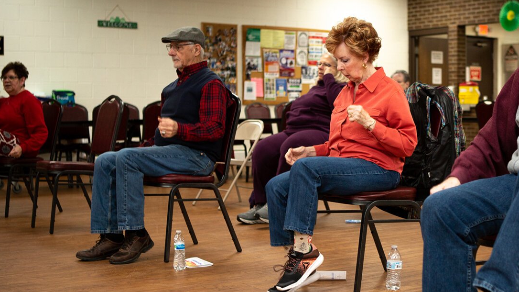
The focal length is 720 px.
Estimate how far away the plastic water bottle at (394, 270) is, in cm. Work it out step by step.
Edges: (396, 245), (392, 290)
Actual size ≈ 20.4 cm
Apparent size = √((396 − 392)² + (290 − 245)²) = 45 px
Depth = focal length × actual size ÷ apparent size = 720 × 20.4 ÷ 45 = 326.4 cm
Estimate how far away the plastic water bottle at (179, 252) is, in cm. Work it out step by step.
Edges: (179, 230), (179, 270)
Actual size ≈ 20.2 cm
Apparent size = 270 − 230 = 40 px
Depth = focal length × actual size ÷ apparent size = 720 × 20.2 ÷ 40 = 363.6 cm
